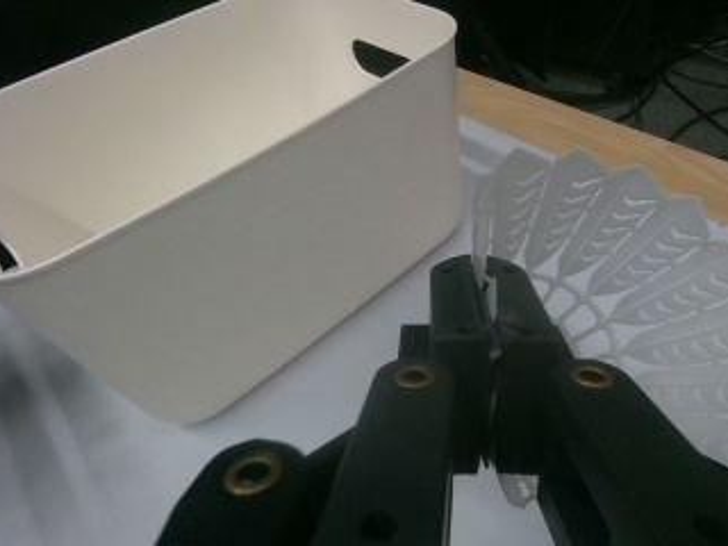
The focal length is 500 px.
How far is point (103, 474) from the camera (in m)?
0.279
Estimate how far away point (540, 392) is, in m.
0.077
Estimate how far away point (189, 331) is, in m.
0.236
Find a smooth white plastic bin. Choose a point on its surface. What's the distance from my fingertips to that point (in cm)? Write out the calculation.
Where the fingertips would meet: at (463, 301), depth: about 11.2 cm
Smooth white plastic bin: at (210, 137), depth: about 37.3 cm
Forward = object depth - fingertip depth = 37.3 - 11.2 = 26.1 cm
Right of the fingertips: about -17.1 cm
Down from the fingertips: about -10.8 cm
Total distance = sqrt(forward^2 + right^2 + down^2) = sqrt(26.1^2 + (-17.1)^2 + (-10.8)^2) = 33.0 cm
